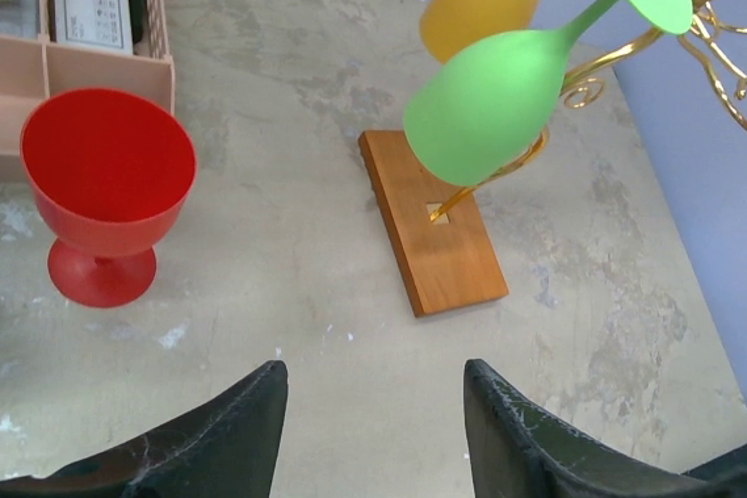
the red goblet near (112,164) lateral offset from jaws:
17.5 cm to the left.
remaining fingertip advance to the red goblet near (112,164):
19.2 cm.
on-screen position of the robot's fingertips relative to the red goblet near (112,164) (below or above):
Below.
